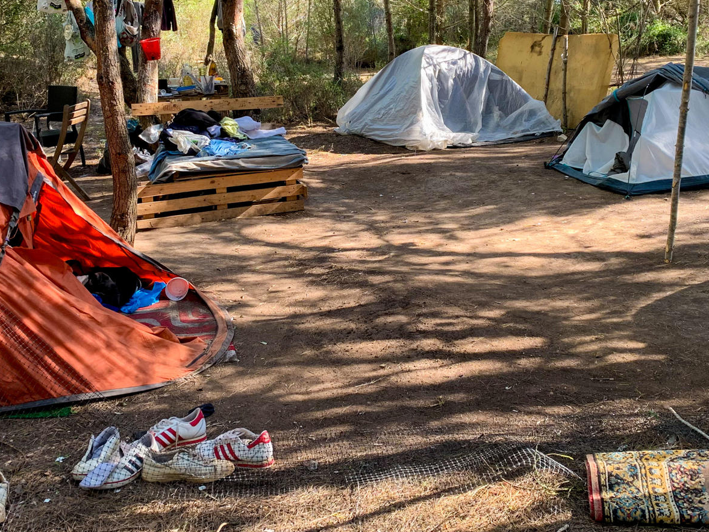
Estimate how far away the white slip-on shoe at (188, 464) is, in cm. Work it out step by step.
Edge pixels: (142, 465), (235, 466)
Physical size parallel to the image plane ≈ 36.0 cm
Size in the image = √((235 - 142)² + (466 - 465)²) = 93 px
Focal length ≈ 730 px
Distance = focal length × physical size / size in the image = 730 × 36.0 / 93 = 282.6 cm
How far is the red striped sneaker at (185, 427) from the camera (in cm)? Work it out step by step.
Edge pixels: (149, 433), (214, 408)
Physical size parallel to the image plane ≈ 29.6 cm
Size in the image = √((214 - 149)² + (433 - 408)²) = 70 px
Distance = focal length × physical size / size in the image = 730 × 29.6 / 70 = 308.7 cm
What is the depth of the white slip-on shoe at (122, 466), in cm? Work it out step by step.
Edge pixels: (90, 488), (150, 433)
Physical size parallel to the image plane ≈ 31.2 cm
Size in the image = √((150 - 90)² + (488 - 433)²) = 81 px
Distance = focal length × physical size / size in the image = 730 × 31.2 / 81 = 281.2 cm
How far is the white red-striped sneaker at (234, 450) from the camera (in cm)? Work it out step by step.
Edge pixels: (195, 447), (273, 457)
Physical size parallel to the image plane ≈ 31.9 cm
Size in the image = √((273 - 195)² + (457 - 447)²) = 79 px
Distance = focal length × physical size / size in the image = 730 × 31.9 / 79 = 294.8 cm
